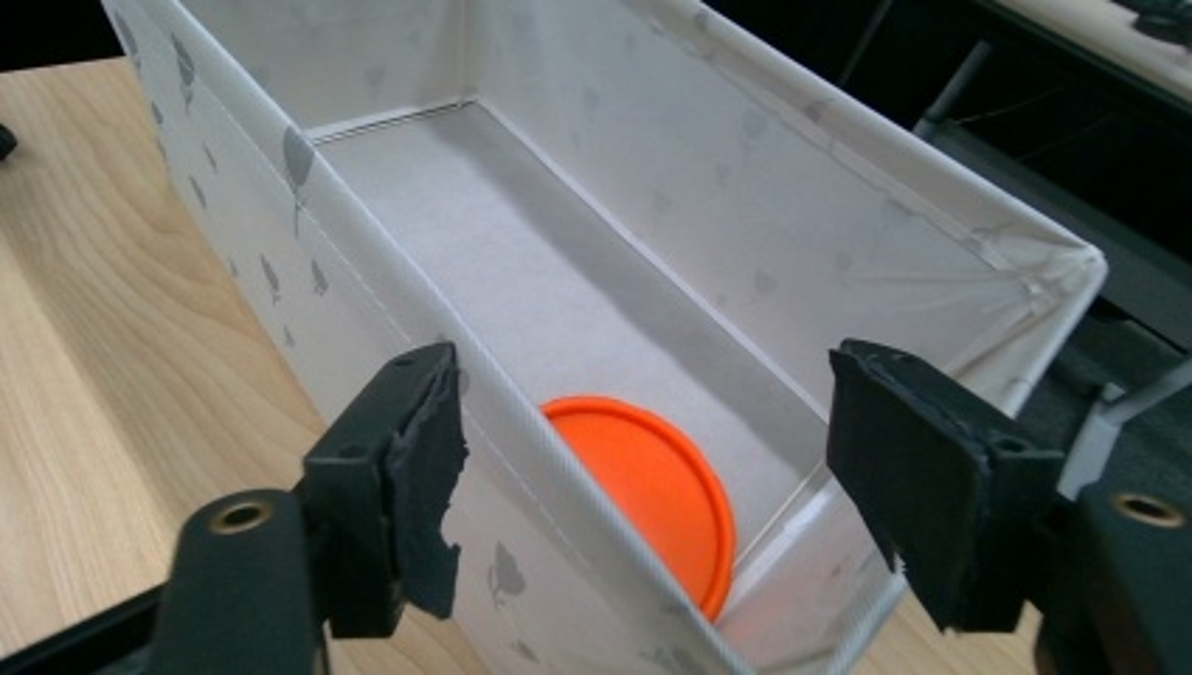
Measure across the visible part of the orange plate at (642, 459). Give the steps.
Actual size ≈ 12.5 cm
Opposite edges: (591, 396), (729, 566)
Size in the image = √((729 − 591)² + (566 − 396)²) = 219 px
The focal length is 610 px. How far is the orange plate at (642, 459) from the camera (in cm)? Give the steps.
Depth = focal length × actual size / size in the image = 610 × 12.5 / 219 = 34.8 cm
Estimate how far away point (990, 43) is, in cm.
87.9
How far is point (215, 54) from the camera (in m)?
0.220
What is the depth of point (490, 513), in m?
0.190
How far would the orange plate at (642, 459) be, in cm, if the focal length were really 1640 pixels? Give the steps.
Depth = focal length × actual size / size in the image = 1640 × 12.5 / 219 = 93.6 cm
